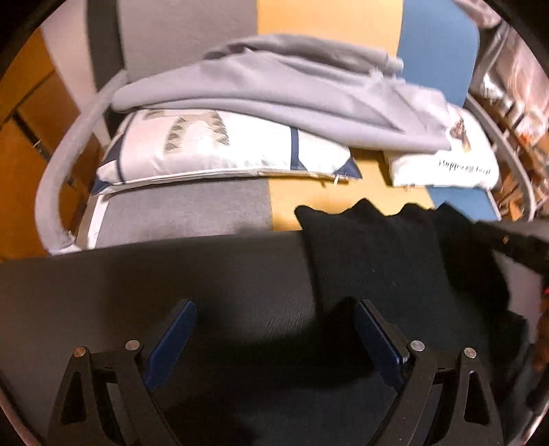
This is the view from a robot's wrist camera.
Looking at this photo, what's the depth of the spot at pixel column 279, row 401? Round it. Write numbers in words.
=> ten centimetres
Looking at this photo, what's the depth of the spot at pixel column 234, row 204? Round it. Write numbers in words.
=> thirty-seven centimetres
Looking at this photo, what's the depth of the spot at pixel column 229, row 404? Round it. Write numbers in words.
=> ten centimetres
